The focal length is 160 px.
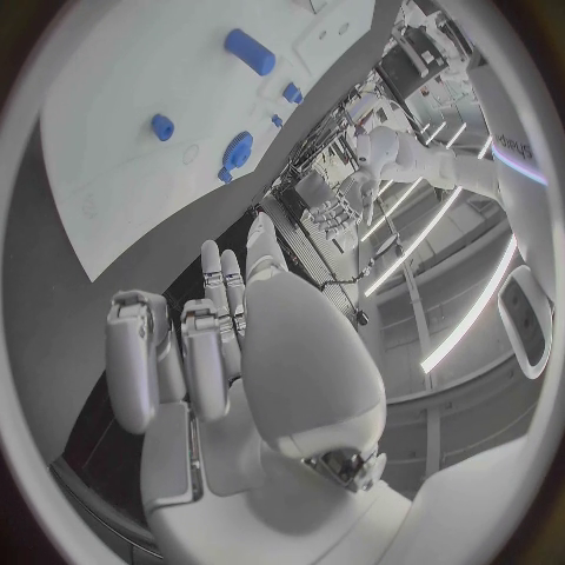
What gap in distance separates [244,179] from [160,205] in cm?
28.2

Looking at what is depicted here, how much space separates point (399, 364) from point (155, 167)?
290.9cm

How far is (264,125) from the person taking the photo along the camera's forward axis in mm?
232

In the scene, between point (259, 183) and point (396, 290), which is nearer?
point (259, 183)

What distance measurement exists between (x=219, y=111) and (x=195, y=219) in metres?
0.218

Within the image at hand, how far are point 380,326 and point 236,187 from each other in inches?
122.79

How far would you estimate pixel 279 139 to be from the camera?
1.210 ft

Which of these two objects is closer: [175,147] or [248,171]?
[175,147]

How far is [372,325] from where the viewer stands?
2394 millimetres

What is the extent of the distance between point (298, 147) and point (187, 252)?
582 millimetres

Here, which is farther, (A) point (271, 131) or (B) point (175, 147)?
(A) point (271, 131)

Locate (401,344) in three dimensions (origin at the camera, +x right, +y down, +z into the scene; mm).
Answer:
(2023, 801, 2027)

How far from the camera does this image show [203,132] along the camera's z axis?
0.441ft

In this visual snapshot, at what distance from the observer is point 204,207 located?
0.994 feet

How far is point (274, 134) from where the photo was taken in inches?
11.97

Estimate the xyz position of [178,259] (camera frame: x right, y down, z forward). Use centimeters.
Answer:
(-26.4, -4.9, 37.5)

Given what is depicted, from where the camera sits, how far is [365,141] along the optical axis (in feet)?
0.905

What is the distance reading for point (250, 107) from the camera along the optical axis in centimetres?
16.2

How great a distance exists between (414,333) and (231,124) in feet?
9.698

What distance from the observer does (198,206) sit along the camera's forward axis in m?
0.275

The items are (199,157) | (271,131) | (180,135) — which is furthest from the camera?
(271,131)

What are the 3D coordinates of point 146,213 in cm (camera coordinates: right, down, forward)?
(-15.7, -6.6, 14.5)

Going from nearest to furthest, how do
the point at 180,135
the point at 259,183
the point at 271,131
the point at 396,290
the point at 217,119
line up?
1. the point at 180,135
2. the point at 217,119
3. the point at 271,131
4. the point at 259,183
5. the point at 396,290
